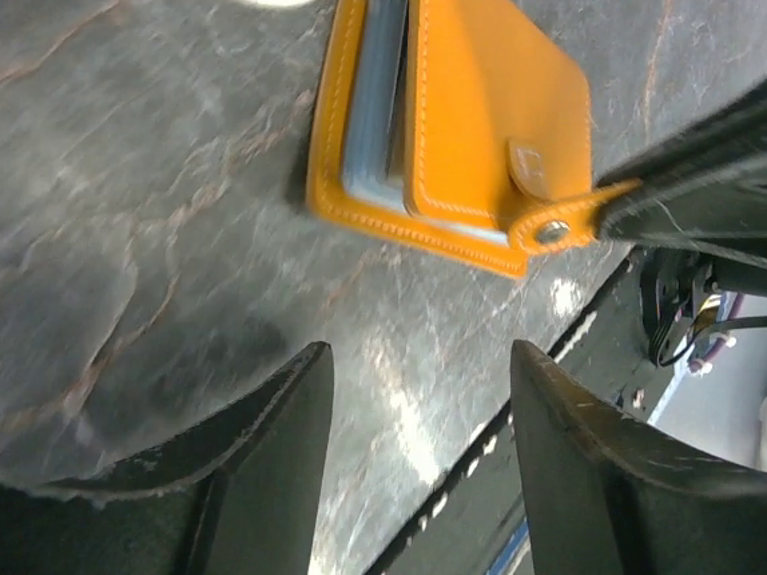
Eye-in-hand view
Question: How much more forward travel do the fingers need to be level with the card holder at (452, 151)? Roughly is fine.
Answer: 3 centimetres

